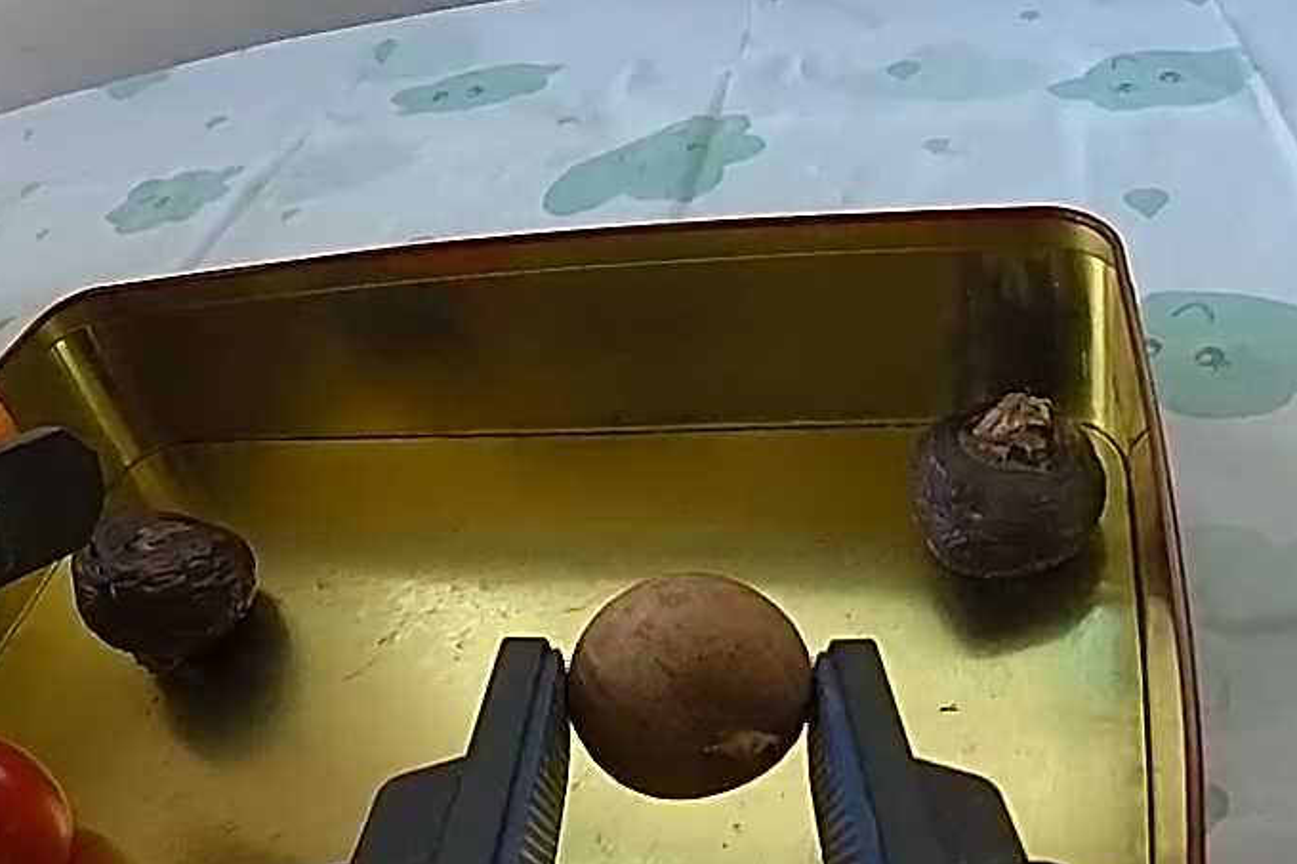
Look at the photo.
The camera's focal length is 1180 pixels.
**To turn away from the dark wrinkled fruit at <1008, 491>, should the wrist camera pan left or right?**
left

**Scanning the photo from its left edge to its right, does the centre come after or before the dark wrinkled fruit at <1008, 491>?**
before

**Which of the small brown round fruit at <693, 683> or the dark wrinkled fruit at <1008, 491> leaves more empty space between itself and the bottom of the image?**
the dark wrinkled fruit

